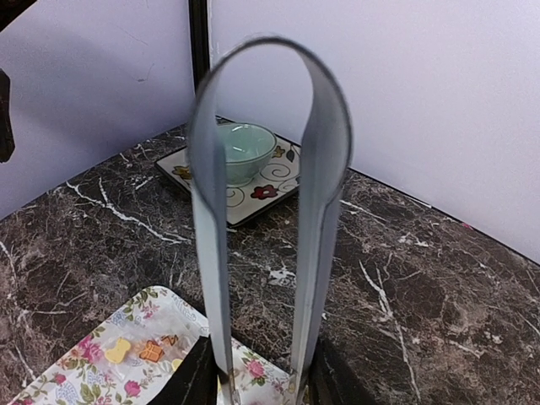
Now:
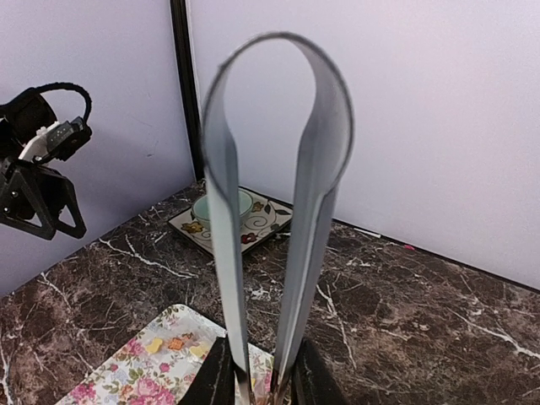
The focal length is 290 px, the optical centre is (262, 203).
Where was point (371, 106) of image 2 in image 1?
[447, 37]
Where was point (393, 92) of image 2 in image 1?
[479, 24]
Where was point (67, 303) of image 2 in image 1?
[12, 269]
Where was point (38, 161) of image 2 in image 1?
moved
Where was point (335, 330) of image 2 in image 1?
[391, 340]
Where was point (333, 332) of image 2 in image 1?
[389, 344]
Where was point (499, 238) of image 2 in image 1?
out of view
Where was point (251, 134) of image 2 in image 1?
[275, 60]
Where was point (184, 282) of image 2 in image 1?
[170, 249]
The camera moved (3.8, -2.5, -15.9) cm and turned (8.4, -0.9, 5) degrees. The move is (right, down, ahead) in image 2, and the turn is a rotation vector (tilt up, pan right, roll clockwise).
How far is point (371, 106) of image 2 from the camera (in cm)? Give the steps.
Match in image 1: (447, 37)
Lens distortion: too large to triangulate
Estimated depth ≈ 47.3 cm
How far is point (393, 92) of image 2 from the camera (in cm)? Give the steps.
Match in image 1: (479, 24)
Lens distortion: too large to triangulate
Estimated depth ≈ 43.5 cm
